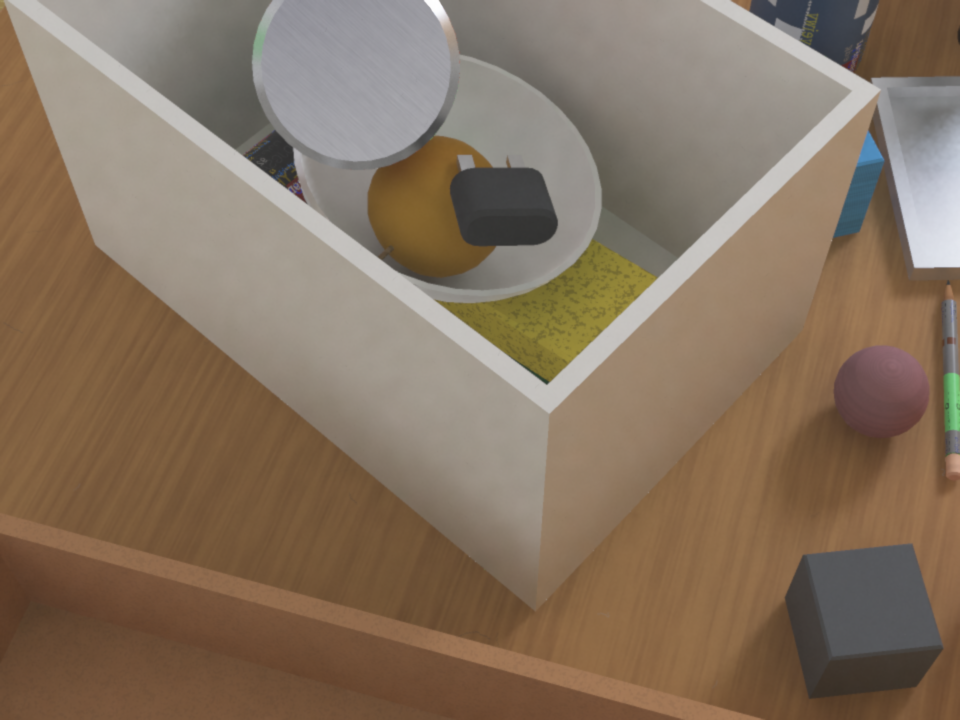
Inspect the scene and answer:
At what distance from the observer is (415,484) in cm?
63.7

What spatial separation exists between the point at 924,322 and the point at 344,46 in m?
0.322

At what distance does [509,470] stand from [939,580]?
22.0cm

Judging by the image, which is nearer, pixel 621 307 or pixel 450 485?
pixel 450 485

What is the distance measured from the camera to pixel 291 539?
25.75 inches

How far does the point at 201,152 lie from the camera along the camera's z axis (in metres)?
0.559

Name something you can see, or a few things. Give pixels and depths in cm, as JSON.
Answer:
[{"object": "charger", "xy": [502, 204], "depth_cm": 58.8}, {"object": "block", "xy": [862, 621], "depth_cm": 58.2}]

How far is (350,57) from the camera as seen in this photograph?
58.9cm

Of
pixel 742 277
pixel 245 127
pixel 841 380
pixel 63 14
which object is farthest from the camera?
pixel 245 127

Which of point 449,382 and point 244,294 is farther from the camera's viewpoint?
point 244,294

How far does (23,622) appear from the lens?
24.80 inches

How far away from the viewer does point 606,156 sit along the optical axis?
721 millimetres

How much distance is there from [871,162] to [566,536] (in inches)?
9.71

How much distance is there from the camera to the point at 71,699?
24.06 inches

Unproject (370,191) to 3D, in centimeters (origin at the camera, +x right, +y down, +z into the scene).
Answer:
(-4.8, -7.4, 63.9)

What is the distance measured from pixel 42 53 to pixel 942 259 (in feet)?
1.436

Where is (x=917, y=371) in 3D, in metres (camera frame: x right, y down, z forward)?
(0.198, 0.005, 0.655)

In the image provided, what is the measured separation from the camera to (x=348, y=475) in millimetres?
672
